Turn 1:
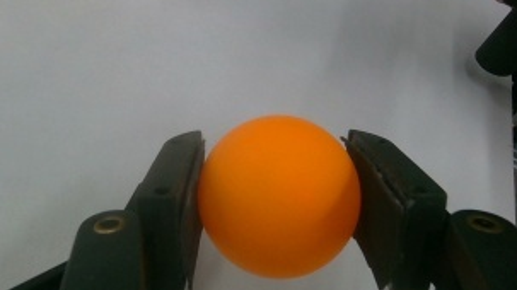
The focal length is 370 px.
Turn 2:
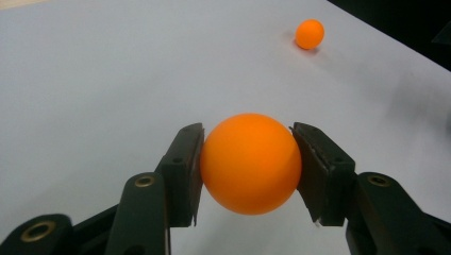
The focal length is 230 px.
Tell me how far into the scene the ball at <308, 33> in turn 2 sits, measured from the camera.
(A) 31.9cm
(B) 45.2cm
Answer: A
